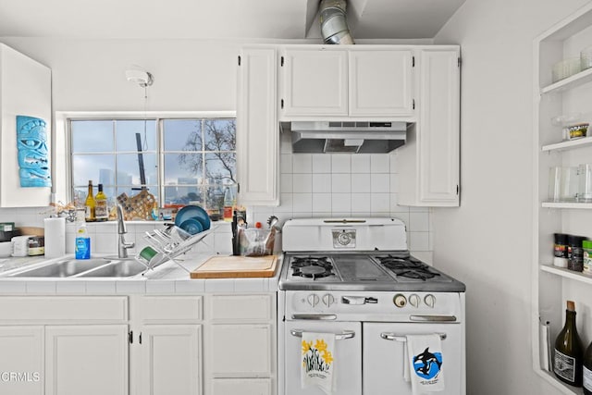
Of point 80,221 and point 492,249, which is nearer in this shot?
point 492,249

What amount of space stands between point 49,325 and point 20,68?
1.70 metres

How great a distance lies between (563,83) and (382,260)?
1294 millimetres

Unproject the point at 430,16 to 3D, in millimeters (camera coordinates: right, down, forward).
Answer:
(864, -1164, 1974)

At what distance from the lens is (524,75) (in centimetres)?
136

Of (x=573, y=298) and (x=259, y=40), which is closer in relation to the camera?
(x=573, y=298)

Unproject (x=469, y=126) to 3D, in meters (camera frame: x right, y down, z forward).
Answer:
(1.03, -0.42, 1.82)

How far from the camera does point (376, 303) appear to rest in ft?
5.05

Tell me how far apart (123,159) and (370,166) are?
1950 millimetres

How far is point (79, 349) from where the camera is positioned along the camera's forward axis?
1608mm

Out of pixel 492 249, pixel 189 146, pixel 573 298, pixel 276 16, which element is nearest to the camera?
pixel 573 298

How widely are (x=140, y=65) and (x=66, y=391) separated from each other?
83.3 inches

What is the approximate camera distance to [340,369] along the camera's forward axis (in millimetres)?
1515

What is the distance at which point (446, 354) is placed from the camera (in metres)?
1.50

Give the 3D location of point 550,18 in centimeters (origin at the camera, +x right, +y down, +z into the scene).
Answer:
(101, -71, 122)

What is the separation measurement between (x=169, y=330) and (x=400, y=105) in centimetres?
186

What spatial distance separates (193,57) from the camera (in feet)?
7.48

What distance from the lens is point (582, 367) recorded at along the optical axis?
44.3 inches

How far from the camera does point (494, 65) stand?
159 centimetres

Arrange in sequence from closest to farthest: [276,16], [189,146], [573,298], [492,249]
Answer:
[573,298] < [492,249] < [276,16] < [189,146]

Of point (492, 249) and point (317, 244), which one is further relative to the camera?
point (317, 244)

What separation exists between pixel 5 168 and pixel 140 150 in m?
0.81

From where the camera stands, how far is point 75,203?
2439 mm
